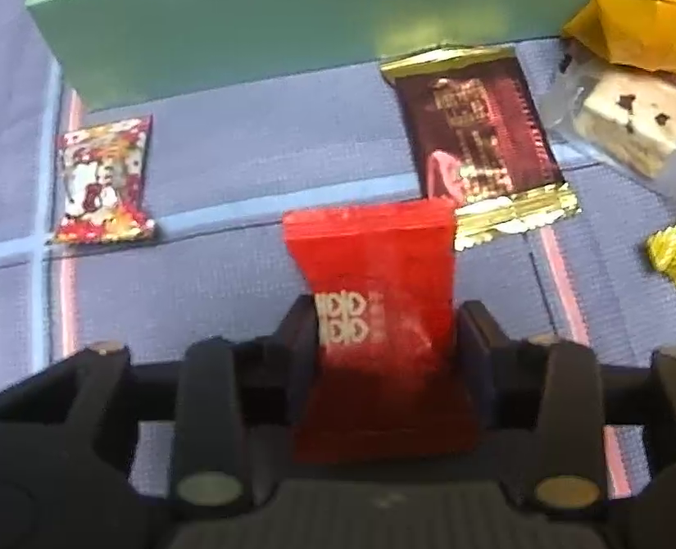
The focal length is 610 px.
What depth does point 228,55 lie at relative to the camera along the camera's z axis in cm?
19.2

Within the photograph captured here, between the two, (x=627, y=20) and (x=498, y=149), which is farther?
(x=498, y=149)

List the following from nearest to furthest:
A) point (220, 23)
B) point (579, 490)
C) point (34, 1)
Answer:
point (579, 490)
point (34, 1)
point (220, 23)

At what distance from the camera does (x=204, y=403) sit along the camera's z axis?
0.276ft

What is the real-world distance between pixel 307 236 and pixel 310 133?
0.080 m

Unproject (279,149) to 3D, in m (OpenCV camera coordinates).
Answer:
(-0.020, -0.041, 0.197)

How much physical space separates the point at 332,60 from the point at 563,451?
0.549 feet

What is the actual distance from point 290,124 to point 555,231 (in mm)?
94

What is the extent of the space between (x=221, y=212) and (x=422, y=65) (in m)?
0.085

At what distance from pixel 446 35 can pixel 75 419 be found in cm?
17.9

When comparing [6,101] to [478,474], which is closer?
[478,474]

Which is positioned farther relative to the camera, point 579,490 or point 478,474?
point 478,474

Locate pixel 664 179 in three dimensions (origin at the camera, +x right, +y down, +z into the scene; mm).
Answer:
(109, -29, 180)

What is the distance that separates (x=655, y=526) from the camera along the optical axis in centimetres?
5.4

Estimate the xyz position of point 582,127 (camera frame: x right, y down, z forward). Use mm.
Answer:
(82, -48, 189)

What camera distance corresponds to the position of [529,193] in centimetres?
18.3

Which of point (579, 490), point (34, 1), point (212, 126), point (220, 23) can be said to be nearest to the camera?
point (579, 490)

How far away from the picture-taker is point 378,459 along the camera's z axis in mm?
153

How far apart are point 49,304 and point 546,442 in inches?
6.33

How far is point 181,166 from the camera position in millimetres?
197

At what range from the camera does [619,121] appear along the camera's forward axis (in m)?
0.178

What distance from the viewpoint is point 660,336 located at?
16.9 centimetres

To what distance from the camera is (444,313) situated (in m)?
0.143
